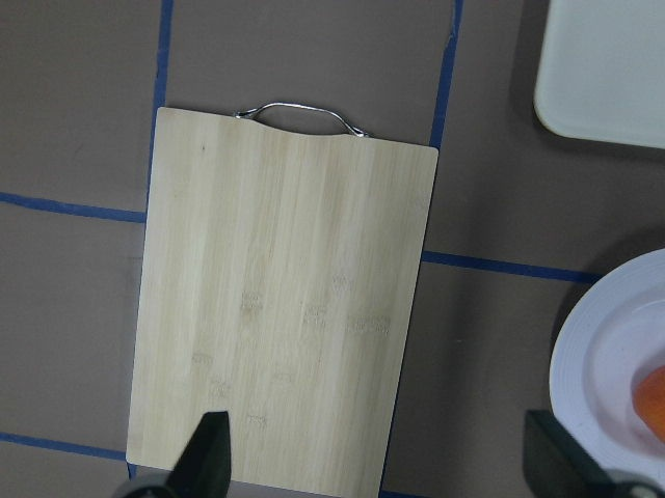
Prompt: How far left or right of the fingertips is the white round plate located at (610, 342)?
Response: 22.9 centimeters right

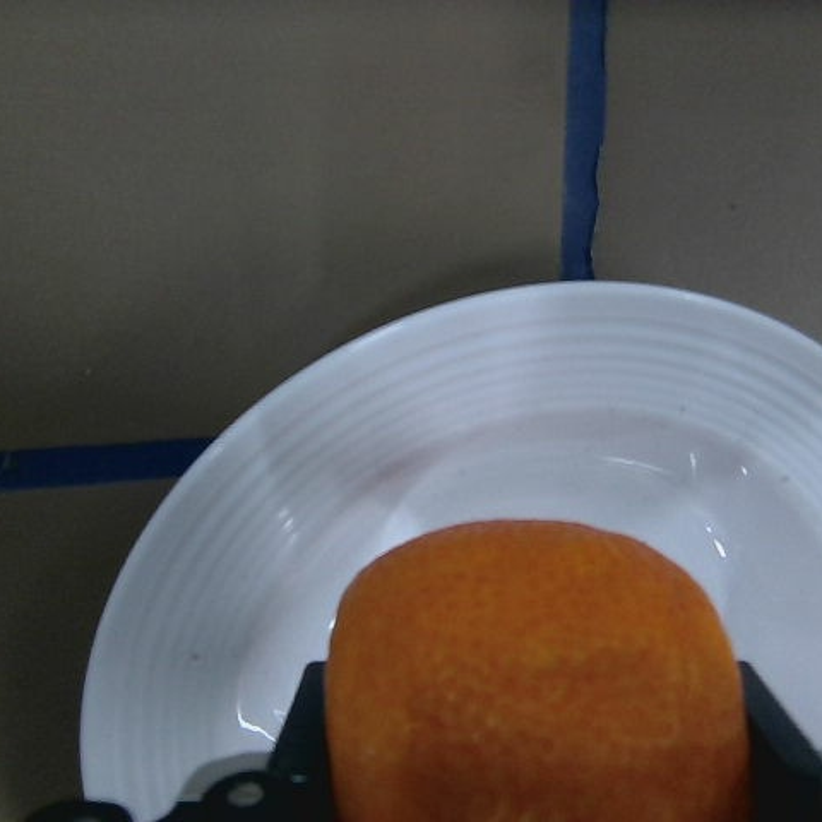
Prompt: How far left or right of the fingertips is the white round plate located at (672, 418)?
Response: 3.8 centimeters right

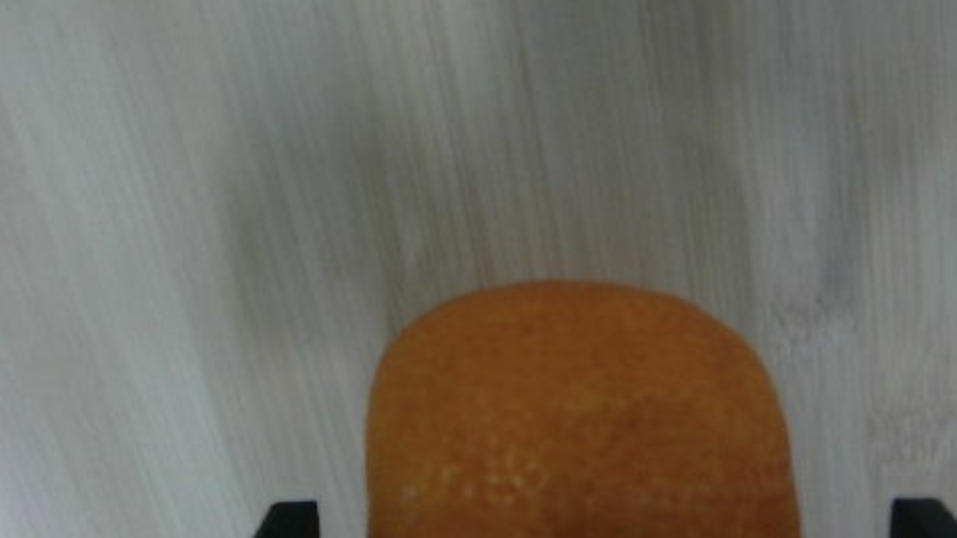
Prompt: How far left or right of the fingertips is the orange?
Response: 0.4 centimeters left

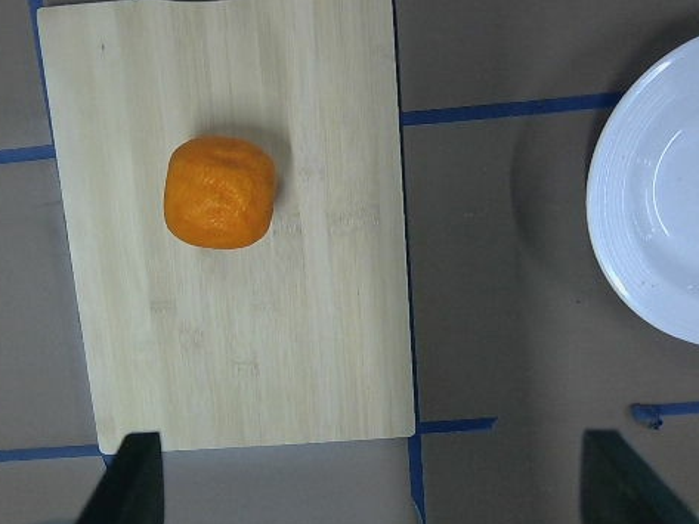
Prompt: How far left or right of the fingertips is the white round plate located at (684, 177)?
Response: 24.6 centimeters right

